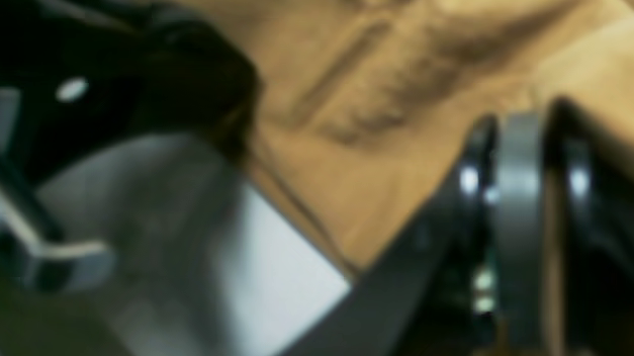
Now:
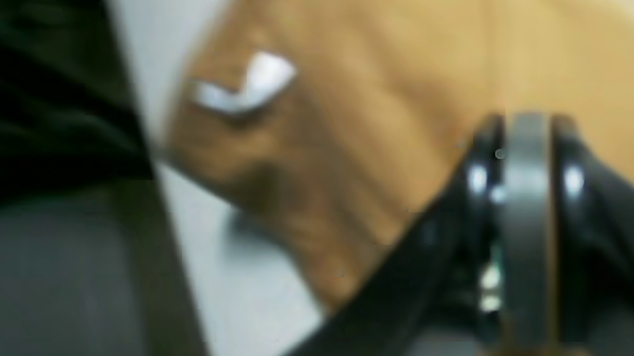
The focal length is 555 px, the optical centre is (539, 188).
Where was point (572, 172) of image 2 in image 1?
on the gripper
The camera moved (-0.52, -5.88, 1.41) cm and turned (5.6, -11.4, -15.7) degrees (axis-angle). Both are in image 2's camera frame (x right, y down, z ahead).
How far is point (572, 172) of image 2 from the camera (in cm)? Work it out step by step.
In image 1: it moves with the camera, so can't triangulate
Depth by eye ≈ 9.6 cm
